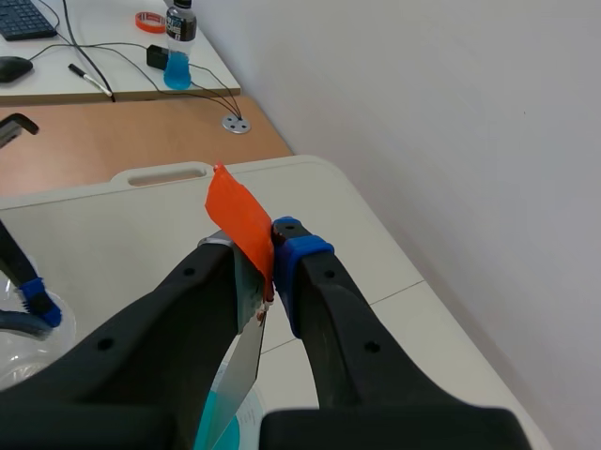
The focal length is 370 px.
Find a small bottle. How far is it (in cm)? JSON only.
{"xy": [180, 14], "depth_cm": 81.5}
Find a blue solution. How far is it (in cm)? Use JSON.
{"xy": [178, 79], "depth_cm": 94.2}
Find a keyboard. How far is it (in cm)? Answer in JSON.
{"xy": [23, 22], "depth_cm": 89.7}
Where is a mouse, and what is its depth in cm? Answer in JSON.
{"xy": [20, 66], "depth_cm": 79.8}
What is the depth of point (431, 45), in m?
0.576
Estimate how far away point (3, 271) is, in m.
0.189
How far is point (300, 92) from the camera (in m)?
0.871
